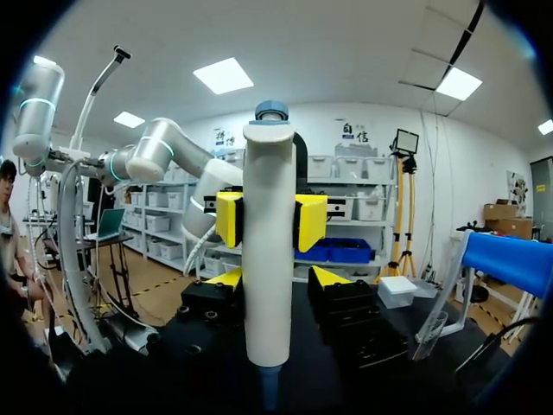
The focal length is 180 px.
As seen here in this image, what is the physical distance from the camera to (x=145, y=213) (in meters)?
2.800

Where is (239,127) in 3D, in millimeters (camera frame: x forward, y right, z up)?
(2715, -651, 1197)

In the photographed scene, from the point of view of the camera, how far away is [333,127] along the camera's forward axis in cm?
232.6

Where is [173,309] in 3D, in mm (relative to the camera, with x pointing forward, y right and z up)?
(1353, -1066, -1066)

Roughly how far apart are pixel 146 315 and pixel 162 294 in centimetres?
48.7

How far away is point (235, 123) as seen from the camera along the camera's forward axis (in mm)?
2744

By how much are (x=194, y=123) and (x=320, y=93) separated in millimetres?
2339

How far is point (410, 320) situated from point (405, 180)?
7.163ft

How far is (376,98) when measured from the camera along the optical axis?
2.015 metres

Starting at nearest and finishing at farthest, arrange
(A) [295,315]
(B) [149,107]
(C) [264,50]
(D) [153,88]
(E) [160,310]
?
(A) [295,315] → (E) [160,310] → (C) [264,50] → (D) [153,88] → (B) [149,107]

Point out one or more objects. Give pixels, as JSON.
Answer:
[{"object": "clear glass vessel", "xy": [429, 333]}, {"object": "pipette", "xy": [269, 259]}]

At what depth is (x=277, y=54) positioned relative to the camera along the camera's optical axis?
1452 millimetres

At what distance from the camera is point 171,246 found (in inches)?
98.46

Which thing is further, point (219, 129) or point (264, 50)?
point (219, 129)

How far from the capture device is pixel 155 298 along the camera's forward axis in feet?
4.700

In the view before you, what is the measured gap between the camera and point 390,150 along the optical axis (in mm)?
2097

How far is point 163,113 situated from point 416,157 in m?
4.208

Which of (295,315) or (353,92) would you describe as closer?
(295,315)
